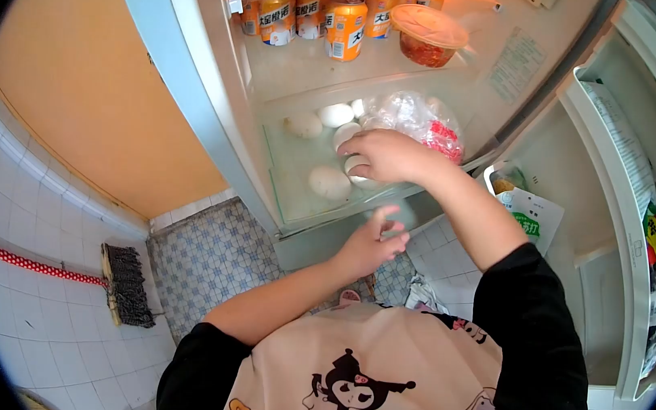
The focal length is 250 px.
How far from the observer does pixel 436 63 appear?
36.9 cm

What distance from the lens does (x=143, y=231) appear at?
129.3cm

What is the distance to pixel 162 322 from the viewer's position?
1.126 metres

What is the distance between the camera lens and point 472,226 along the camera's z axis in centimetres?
26.9

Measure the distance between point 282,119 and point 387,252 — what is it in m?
0.338

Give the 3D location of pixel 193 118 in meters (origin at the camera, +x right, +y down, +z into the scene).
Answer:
(-0.097, -0.060, 0.152)

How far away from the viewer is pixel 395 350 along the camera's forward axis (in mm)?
235

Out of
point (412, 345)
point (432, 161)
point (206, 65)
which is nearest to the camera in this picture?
point (206, 65)

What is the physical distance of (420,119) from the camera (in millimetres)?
458

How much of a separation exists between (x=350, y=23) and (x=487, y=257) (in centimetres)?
38.3

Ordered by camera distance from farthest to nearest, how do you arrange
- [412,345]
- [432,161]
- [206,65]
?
1. [432,161]
2. [412,345]
3. [206,65]

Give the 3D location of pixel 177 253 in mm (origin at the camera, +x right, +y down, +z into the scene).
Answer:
(-973, 324, 1380)

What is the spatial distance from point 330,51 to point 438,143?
26.8 cm

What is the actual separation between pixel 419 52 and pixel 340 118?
21.4 centimetres

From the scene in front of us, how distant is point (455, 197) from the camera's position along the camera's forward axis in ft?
0.894

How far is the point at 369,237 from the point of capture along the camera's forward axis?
334 millimetres

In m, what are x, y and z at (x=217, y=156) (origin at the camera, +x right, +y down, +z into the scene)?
(-0.099, -0.042, 0.203)

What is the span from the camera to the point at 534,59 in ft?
0.854

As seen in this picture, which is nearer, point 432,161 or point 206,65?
point 206,65

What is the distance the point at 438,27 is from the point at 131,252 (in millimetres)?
1607

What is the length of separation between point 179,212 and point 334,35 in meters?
1.473
